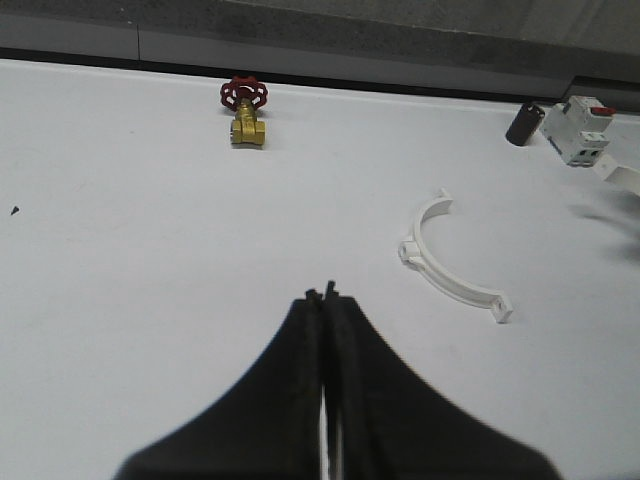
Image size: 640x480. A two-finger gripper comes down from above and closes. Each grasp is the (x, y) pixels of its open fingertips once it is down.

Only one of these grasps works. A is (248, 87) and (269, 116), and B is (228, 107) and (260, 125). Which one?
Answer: A

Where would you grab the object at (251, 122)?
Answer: [[224, 117], [264, 116]]

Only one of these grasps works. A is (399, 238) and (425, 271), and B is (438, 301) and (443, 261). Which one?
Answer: B

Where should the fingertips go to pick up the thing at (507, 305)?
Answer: [[406, 282], [467, 275]]

